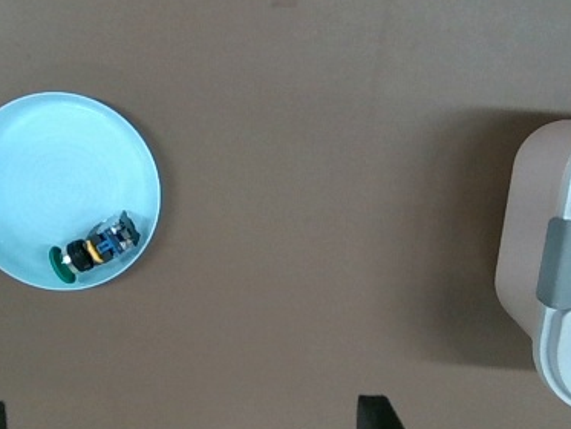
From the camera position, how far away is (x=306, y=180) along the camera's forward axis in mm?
559

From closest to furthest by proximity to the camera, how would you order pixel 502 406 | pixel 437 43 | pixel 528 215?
1. pixel 528 215
2. pixel 437 43
3. pixel 502 406

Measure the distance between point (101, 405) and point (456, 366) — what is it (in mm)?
358

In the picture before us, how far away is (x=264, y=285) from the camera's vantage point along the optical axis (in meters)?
0.578

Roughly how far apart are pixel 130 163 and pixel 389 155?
23.9 cm

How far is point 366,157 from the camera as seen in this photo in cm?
55.9

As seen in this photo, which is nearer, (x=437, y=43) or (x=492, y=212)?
(x=437, y=43)

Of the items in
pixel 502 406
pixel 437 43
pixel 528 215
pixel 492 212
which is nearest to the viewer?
pixel 528 215

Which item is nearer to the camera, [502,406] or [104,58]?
[104,58]

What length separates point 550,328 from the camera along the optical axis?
0.451 meters

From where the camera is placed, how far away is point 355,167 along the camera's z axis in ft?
1.840

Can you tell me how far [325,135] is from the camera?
551 millimetres

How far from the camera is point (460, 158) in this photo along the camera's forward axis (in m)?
0.569

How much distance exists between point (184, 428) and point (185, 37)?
1.263ft

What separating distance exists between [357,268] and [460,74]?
8.00 inches

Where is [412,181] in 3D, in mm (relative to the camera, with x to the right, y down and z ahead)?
(118, -31, 569)

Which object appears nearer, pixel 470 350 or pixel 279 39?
pixel 279 39

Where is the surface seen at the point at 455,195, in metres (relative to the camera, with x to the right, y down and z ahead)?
(0.158, -0.019, 0.577)

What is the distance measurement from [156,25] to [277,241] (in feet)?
0.748

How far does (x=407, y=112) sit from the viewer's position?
1.817ft

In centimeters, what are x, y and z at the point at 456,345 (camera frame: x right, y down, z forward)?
(16.8, 12.9, 61.3)

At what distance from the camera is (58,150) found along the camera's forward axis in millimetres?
524

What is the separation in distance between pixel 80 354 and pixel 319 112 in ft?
1.083
